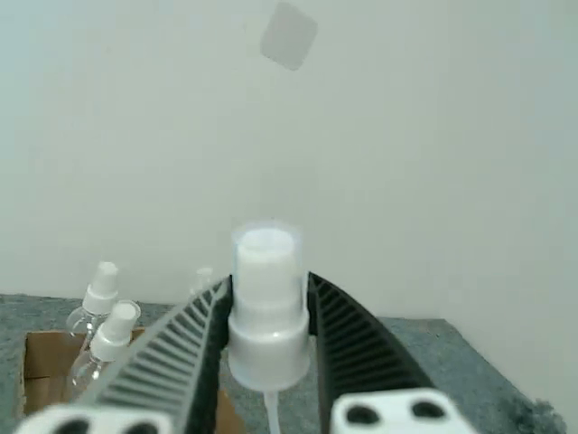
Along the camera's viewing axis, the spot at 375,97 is 57.8 centimetres out.
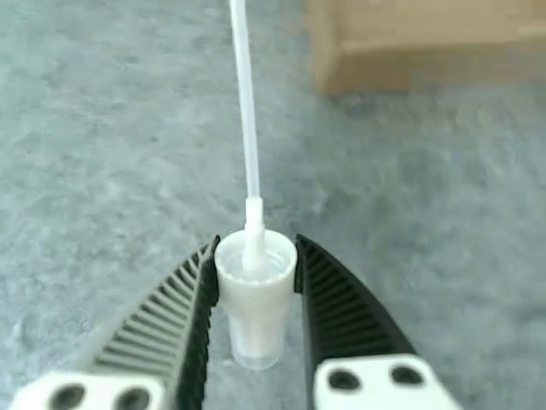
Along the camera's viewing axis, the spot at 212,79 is 19.8 centimetres out.
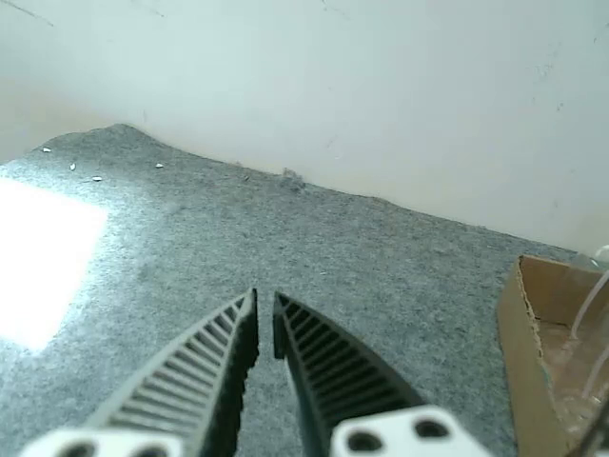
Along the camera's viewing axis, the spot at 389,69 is 42.8 centimetres out.
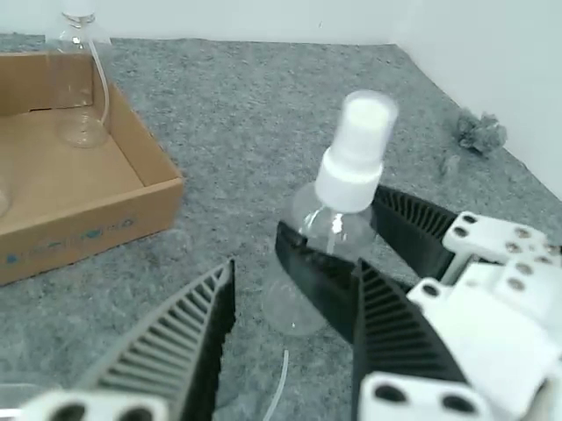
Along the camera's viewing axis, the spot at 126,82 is 46.5 centimetres out.
